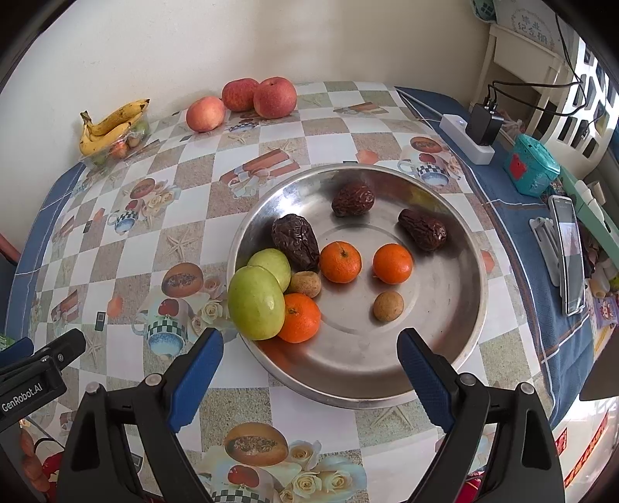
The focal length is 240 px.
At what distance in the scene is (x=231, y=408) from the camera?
163 mm

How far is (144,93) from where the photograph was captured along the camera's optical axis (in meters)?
0.339

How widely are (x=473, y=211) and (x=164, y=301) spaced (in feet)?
1.211

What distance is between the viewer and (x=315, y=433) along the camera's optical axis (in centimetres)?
15.0

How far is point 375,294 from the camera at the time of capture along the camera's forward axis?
204 mm

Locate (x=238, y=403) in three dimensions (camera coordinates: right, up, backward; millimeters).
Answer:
(-57, -113, -165)

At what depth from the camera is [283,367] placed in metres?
0.153

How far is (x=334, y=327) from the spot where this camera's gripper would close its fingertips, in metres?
0.069

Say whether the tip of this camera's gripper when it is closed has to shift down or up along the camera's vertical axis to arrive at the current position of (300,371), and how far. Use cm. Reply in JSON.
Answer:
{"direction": "down", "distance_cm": 4.0}

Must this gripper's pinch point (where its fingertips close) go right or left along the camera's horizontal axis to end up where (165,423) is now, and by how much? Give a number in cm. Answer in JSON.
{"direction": "left", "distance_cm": 4.2}

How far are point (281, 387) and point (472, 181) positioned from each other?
341 mm

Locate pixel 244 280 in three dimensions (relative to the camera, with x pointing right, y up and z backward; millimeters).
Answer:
(-39, -9, -143)

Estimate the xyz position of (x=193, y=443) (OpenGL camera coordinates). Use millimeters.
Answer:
(-99, -152, -144)

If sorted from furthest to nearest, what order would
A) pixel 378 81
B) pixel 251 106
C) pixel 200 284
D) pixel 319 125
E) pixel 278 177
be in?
pixel 378 81 → pixel 251 106 → pixel 319 125 → pixel 278 177 → pixel 200 284

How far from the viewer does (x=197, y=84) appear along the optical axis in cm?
36.9

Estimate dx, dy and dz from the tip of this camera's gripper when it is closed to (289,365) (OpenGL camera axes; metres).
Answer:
(-0.015, -0.035, -0.030)

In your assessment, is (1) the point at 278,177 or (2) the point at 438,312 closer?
(2) the point at 438,312

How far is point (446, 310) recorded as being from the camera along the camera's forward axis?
18.9cm

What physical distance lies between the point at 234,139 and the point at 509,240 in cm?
40.6

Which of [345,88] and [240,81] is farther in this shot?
[345,88]

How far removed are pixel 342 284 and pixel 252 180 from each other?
0.553 ft

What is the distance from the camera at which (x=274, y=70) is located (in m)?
0.377

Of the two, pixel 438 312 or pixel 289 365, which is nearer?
pixel 289 365

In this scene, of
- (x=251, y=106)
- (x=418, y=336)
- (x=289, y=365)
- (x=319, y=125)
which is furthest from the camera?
(x=251, y=106)

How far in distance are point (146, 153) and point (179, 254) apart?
0.926ft

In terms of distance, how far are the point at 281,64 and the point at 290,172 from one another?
32.7 centimetres

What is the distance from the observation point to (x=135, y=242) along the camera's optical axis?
0.247 metres
